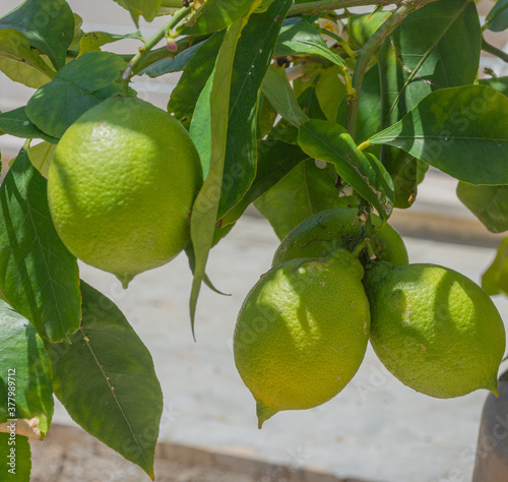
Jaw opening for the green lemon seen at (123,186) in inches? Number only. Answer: 2.5
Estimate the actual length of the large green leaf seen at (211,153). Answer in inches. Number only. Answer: 5.4
